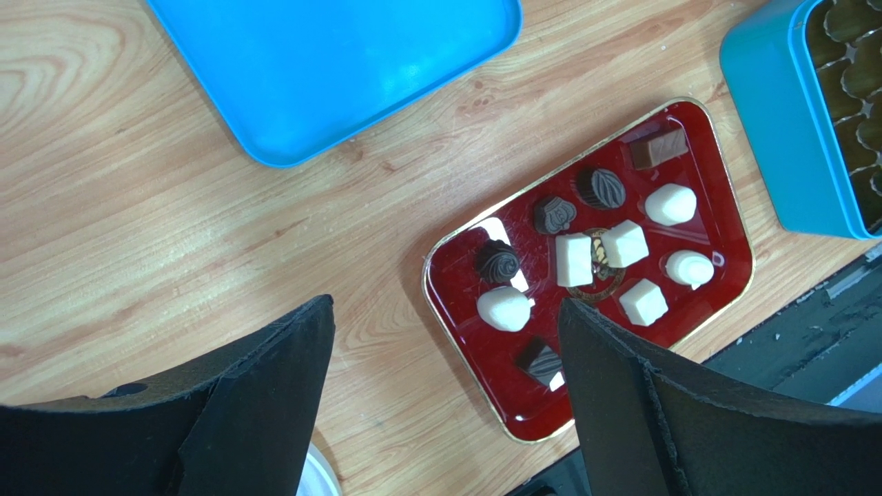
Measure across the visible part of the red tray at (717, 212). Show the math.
Physical span ≈ 23.8 cm
Opposite edges: (462, 358), (733, 195)
Apparent span = √((733 - 462)² + (358 - 195)²) = 316 px
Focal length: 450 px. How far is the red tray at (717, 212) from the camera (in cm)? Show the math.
Distance = focal length × physical span / apparent span = 450 × 23.8 / 316 = 33.9 cm
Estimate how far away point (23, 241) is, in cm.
22.8
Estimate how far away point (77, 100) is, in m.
0.225
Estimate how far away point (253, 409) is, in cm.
8.6
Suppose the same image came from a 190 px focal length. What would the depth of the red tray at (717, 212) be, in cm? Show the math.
Distance = focal length × physical span / apparent span = 190 × 23.8 / 316 = 14.3 cm
